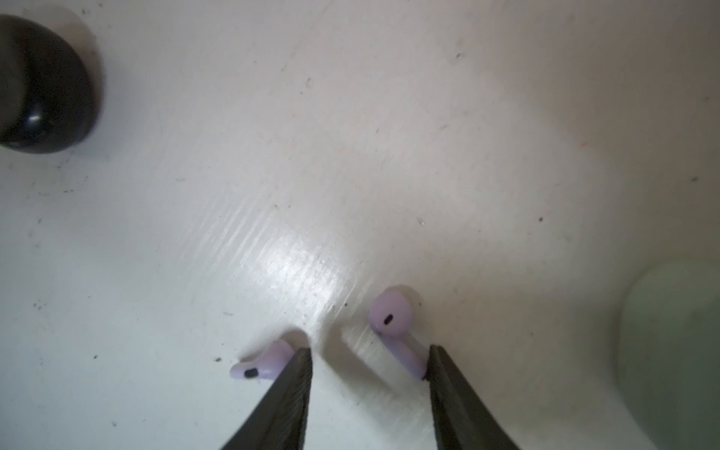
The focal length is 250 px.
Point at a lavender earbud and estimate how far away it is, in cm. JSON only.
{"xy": [266, 368], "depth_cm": 9.9}
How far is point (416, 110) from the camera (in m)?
0.089
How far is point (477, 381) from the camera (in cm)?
9.6
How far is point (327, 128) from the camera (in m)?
0.094
